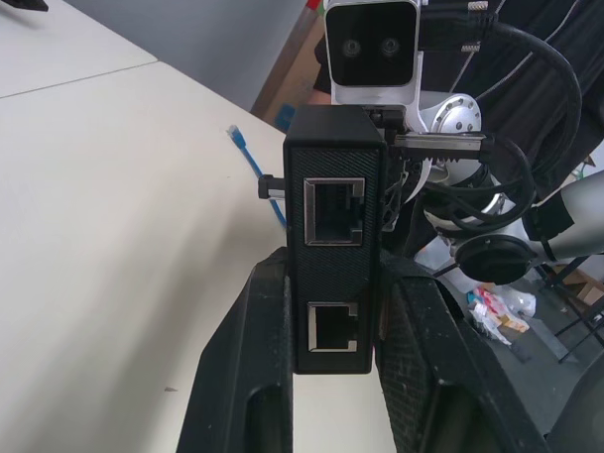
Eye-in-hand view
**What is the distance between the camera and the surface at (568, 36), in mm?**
About 713 millimetres

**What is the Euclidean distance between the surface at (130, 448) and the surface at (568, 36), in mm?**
About 904 millimetres

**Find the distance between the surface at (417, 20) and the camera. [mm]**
About 152 millimetres

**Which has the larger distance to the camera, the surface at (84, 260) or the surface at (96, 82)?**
The surface at (96, 82)

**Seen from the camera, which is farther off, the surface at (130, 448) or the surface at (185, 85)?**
The surface at (185, 85)

